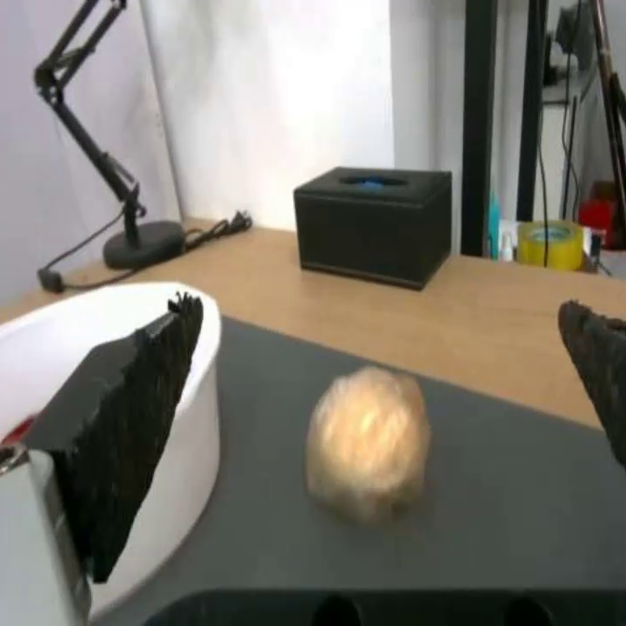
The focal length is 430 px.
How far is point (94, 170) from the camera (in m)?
1.03
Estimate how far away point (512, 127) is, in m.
1.10
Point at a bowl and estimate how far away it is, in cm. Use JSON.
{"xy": [3, 382], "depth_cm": 35.1}
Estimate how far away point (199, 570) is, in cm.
28.8
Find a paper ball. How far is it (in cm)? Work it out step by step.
Position in the image: (367, 443)
Edge pixels: (307, 433), (427, 455)
Size in pixels = sqrt((427 - 307)**2 + (455 - 433)**2) = 122 px
True size ~ 8.6 cm
Depth = focal length * true size / size in pixels = 430 * 8.6 / 122 = 30.3 cm
